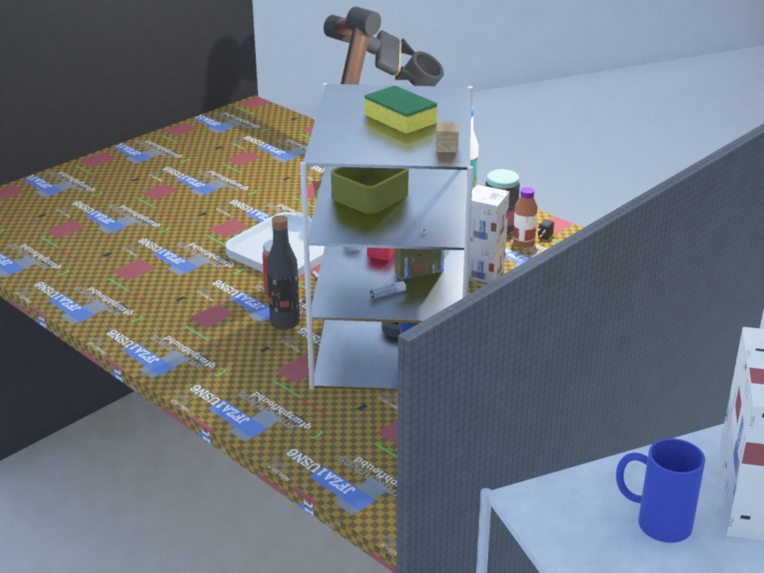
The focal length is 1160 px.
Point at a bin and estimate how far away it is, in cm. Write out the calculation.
Position in the image: (368, 195)
Endpoints: (331, 189), (408, 191)
Span in pixels = sqrt((408 - 331)^2 + (191 - 189)^2) = 77 px
Real span ≈ 13.9 cm
Depth = focal length * real span / span in pixels = 1160 * 13.9 / 77 = 209.4 cm
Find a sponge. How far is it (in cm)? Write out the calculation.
Position in the image: (401, 109)
Endpoints: (366, 94), (434, 123)
Span in pixels = sqrt((434 - 366)^2 + (123 - 94)^2) = 74 px
Real span ≈ 13.0 cm
Depth = focal length * real span / span in pixels = 1160 * 13.0 / 74 = 203.8 cm
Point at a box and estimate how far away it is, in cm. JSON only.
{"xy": [418, 262], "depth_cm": 213.4}
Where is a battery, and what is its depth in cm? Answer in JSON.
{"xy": [387, 289], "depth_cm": 208.2}
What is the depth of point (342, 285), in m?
2.124
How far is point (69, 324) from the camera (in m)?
2.293
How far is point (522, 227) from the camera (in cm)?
253.4
